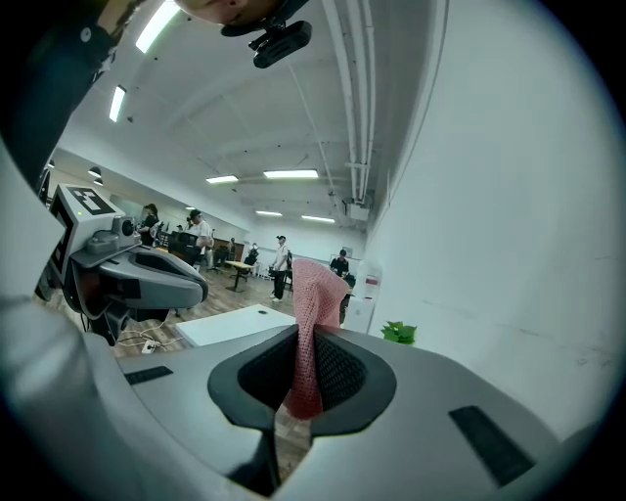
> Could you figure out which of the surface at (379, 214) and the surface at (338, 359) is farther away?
surface at (379, 214)
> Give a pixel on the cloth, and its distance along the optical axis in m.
(311, 314), 0.10 m
